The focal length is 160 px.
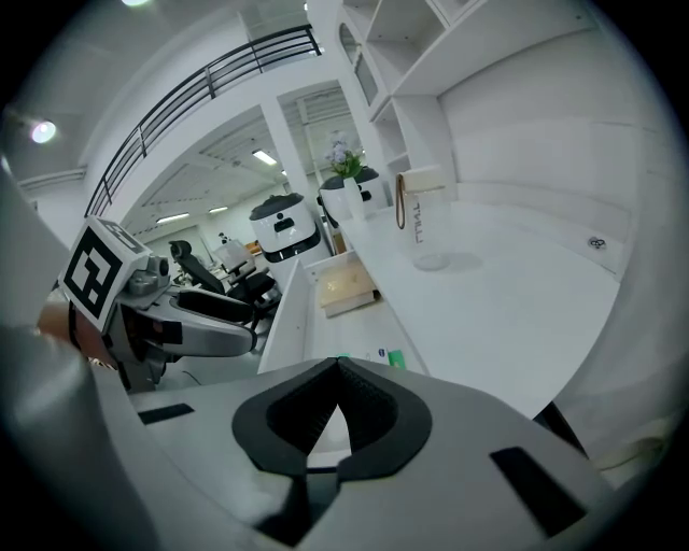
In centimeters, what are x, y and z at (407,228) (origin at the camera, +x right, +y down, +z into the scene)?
(10.2, -7.4, 24.1)

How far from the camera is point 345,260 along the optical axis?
60.0cm

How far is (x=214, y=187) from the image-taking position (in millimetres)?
3265

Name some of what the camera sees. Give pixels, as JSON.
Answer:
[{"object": "glass", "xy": [424, 226]}]

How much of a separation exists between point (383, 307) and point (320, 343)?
18.1cm

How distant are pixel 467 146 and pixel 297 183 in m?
1.76

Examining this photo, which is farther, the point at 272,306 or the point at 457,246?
the point at 272,306

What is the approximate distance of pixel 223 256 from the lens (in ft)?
5.25

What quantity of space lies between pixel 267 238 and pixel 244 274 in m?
0.35

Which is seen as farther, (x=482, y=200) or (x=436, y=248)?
(x=482, y=200)

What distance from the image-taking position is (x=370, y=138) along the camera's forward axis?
4.333 feet

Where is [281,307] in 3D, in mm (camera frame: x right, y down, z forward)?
(-140, 72, 354)

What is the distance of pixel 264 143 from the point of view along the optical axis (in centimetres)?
258.0

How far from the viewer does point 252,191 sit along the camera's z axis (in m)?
3.74

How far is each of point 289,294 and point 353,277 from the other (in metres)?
0.20

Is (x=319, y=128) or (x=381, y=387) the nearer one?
(x=381, y=387)

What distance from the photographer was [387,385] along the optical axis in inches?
2.71

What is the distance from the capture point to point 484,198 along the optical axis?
50.9 cm
